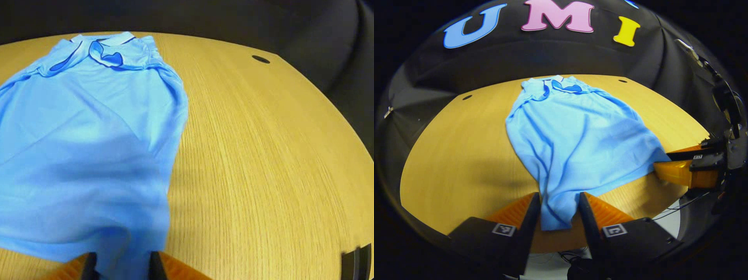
(1) Which object, the wooden worktop at 279,164 or the collar at 108,49, has more distance to the camera?
Solution: the collar
(2) How far is the collar at 108,49 to the wooden worktop at 279,164?
Solution: about 413 mm
(3) how much further back is point 77,60 compared to point 230,250
Solution: about 193 mm
(4) Please determine how far apart point 211,111 and point 77,60 are.
Solution: about 270 mm
(5) How far do you reckon point 119,251 is from point 120,169?
Solution: about 80 mm
(6) How far do you reckon point 183,243 is from point 48,112?
Solution: about 230 mm
(7) What's the range from the camera to point 211,111?
Solution: about 286 mm
(8) Which object has the greater depth, point 119,251 or point 48,112?
Solution: point 48,112
